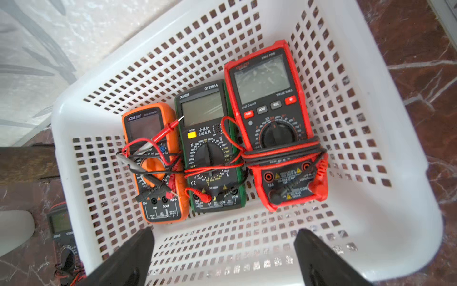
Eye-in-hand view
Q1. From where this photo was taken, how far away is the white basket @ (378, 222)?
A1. around 130mm

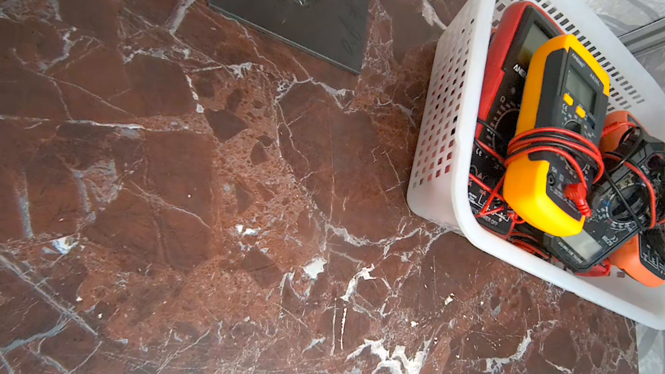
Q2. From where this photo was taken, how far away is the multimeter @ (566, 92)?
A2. around 273mm

